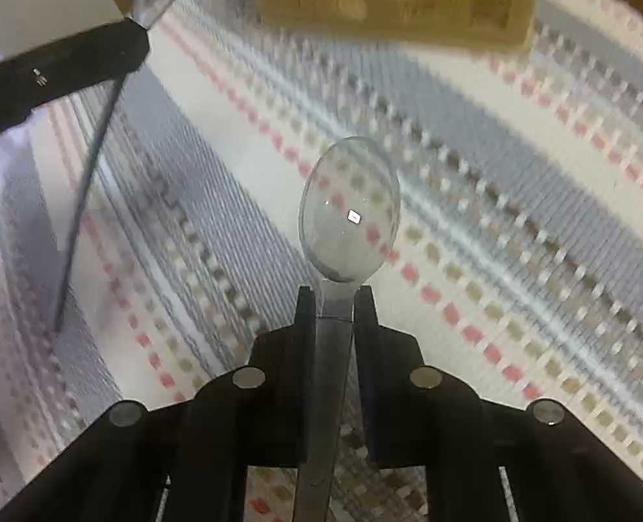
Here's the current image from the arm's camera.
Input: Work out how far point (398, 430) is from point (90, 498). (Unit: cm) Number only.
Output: 6.1
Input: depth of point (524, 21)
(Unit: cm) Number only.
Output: 17.2
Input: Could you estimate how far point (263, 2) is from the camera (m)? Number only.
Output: 0.222
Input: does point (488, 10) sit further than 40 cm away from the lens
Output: nope
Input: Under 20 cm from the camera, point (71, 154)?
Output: nope
